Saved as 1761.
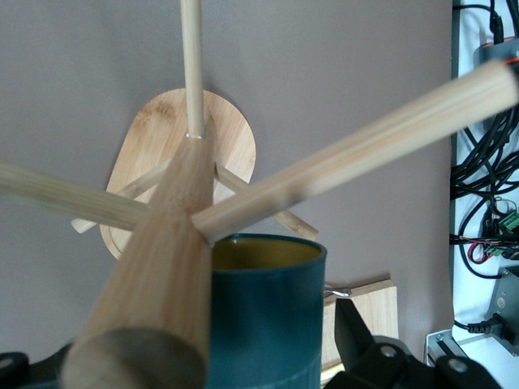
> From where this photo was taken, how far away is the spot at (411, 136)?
I'd estimate 6cm.
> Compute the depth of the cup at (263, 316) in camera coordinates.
Its depth is about 11cm.
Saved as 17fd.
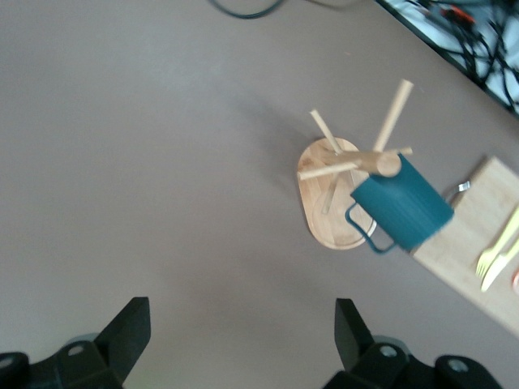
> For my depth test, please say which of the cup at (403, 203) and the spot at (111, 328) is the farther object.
The cup at (403, 203) is the farther one.
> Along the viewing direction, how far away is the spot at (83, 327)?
Somewhere near 64cm.
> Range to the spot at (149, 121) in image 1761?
It's 30cm away.
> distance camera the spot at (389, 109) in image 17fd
Depth: 58cm.
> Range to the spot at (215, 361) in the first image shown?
Close to 11cm.
